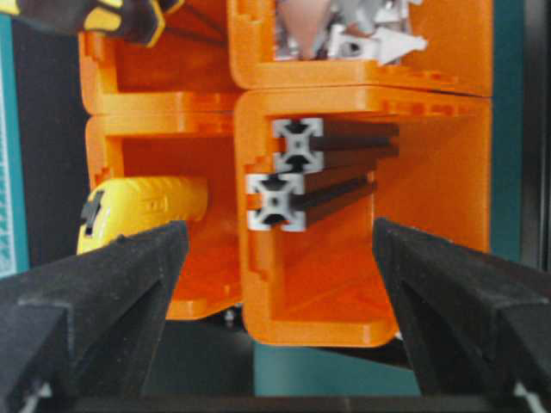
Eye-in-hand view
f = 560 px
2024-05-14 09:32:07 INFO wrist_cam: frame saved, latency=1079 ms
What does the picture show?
A gripper with two dark fingers is over orange bins holding black bars with silvery ends, a rounded yellow object and other parts.
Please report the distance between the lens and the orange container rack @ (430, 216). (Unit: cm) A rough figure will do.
approximately 33 cm
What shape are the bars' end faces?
Square with an X-shaped profile
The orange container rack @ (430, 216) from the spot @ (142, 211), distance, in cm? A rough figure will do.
approximately 17 cm
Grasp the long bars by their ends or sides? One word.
Sides
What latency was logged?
The logged latency was 1079 ms.
